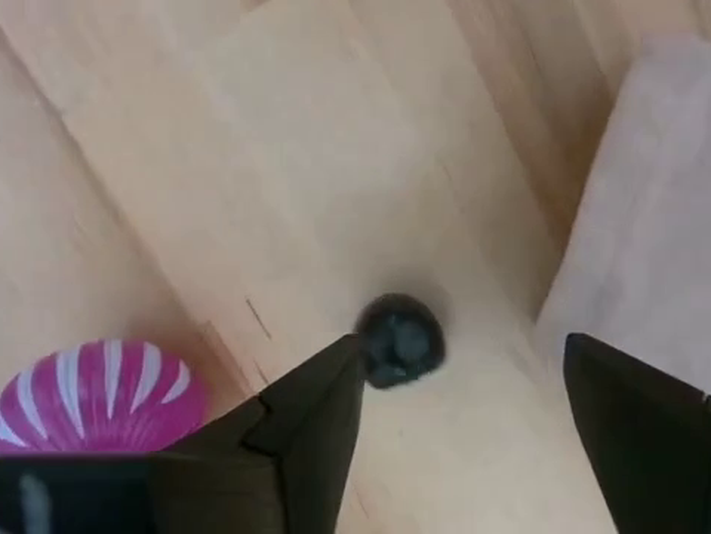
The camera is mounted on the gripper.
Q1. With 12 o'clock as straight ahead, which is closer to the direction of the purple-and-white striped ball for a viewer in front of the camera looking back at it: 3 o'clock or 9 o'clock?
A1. 3 o'clock

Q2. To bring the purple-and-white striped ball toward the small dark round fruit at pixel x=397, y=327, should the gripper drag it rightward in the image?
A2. yes

